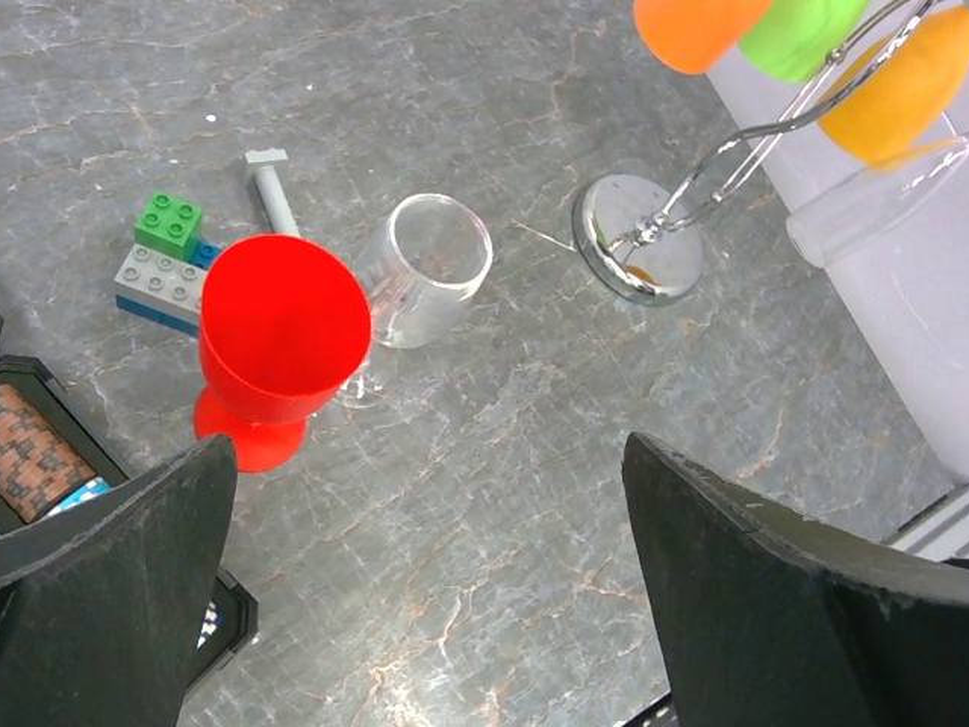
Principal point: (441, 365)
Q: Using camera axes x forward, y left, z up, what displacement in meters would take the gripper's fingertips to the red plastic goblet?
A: (0.218, 0.085, 0.041)
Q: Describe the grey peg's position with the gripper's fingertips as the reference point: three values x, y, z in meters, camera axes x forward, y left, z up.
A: (0.350, 0.130, 0.176)
